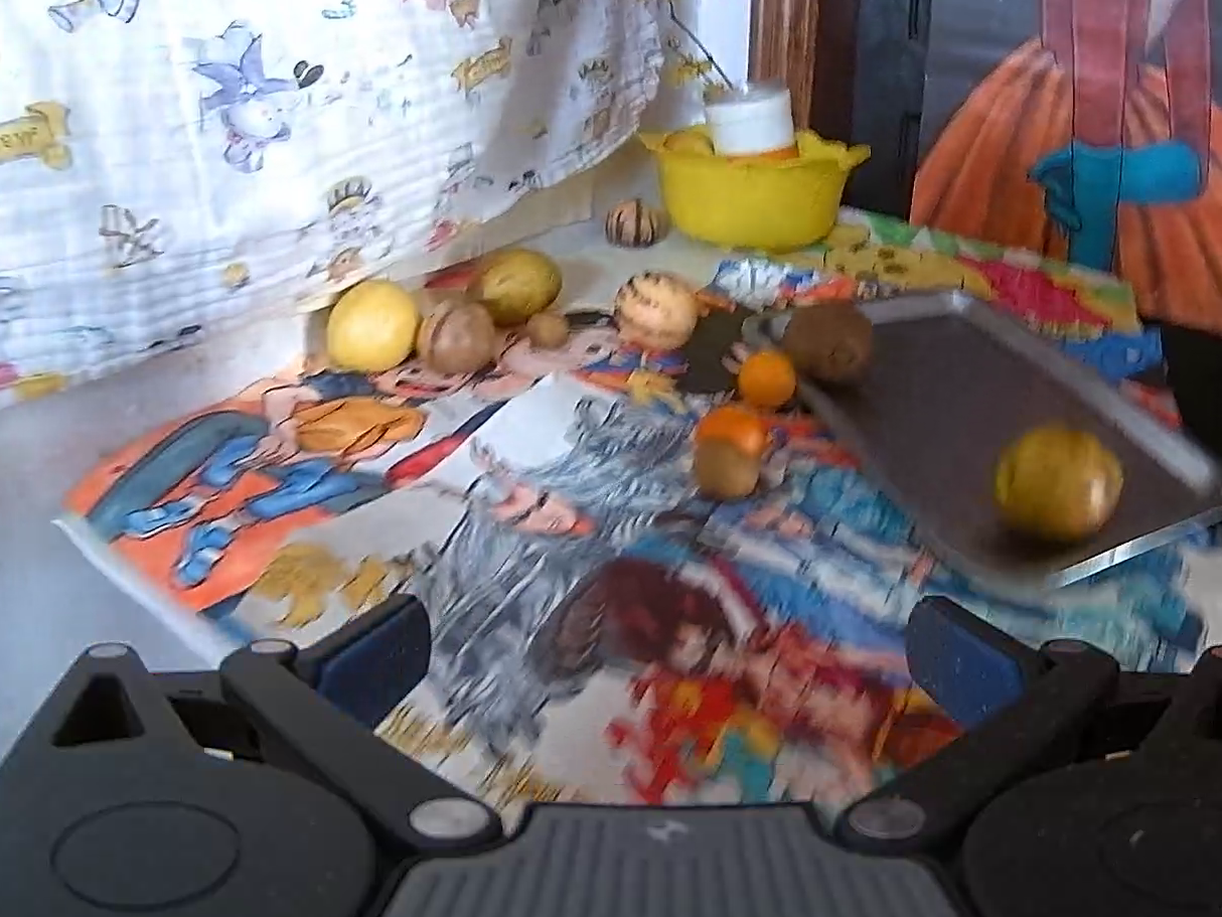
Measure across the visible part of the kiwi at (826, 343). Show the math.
True size ≈ 5.5 cm
Edge pixels: (780, 343), (872, 343)
Size in the image = 872 − 780 = 92 px
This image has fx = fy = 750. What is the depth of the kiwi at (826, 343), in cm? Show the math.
Distance from the camera = focal length × true size / size in the image = 750 × 5.5 / 92 = 44.8 cm
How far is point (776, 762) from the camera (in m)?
0.21
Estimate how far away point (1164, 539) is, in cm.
29.2
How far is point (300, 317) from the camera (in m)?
0.42
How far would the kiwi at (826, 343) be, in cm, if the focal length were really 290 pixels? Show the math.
Distance from the camera = focal length × true size / size in the image = 290 × 5.5 / 92 = 17.3 cm
